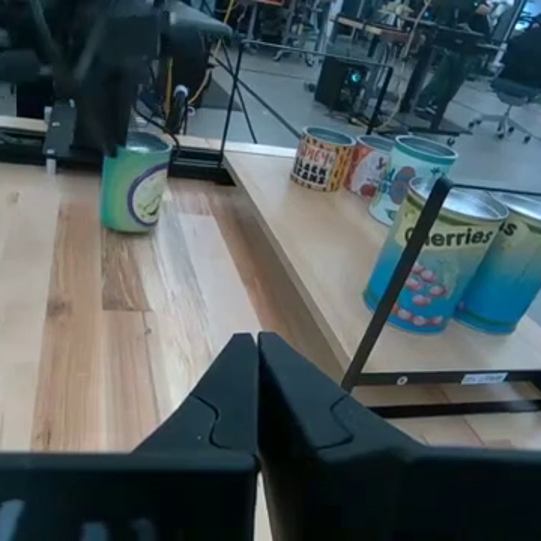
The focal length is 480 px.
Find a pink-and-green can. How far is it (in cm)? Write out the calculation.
Position in the image: (134, 184)
Opposite edges: (122, 232), (142, 130)
Apparent span = √((142 − 122)² + (232 − 130)²) = 104 px
Actual span ≈ 10.6 cm
Distance from the camera = focal length × actual span / apparent span = 480 × 10.6 / 104 = 48.9 cm
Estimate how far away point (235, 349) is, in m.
0.09
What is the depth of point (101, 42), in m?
0.38
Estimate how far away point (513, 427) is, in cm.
36.3
